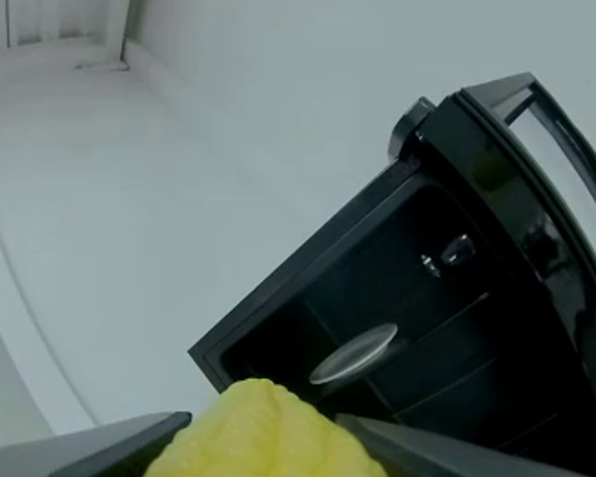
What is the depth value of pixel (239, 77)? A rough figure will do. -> ~40 in.
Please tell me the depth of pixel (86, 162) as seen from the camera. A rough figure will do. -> ~34 in.
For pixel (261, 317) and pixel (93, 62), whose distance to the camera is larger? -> Pixel (93, 62).
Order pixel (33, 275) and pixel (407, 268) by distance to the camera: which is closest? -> Pixel (407, 268).
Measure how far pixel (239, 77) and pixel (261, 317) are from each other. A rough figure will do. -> ~41 in.
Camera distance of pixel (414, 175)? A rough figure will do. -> ~9 in.
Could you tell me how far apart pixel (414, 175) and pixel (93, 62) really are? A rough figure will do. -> ~73 in.
